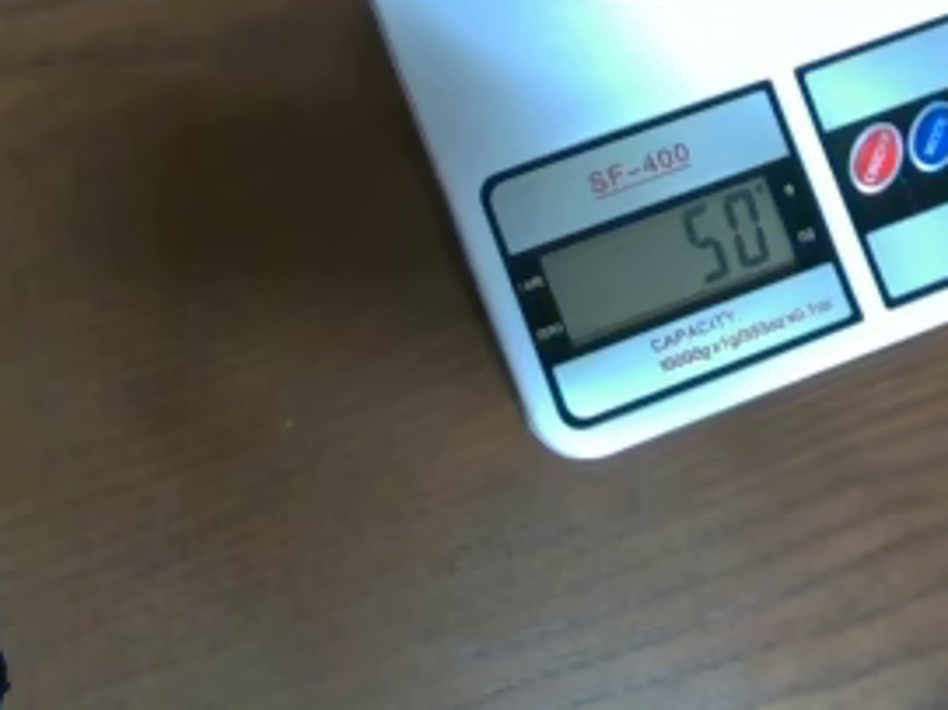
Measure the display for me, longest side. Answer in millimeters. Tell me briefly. In real life, the display is about 51 millimeters long.
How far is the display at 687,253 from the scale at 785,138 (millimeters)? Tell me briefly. Taking depth into account, the display at 687,253 and the scale at 785,138 are 33 millimeters apart.
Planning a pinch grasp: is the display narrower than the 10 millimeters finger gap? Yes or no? No
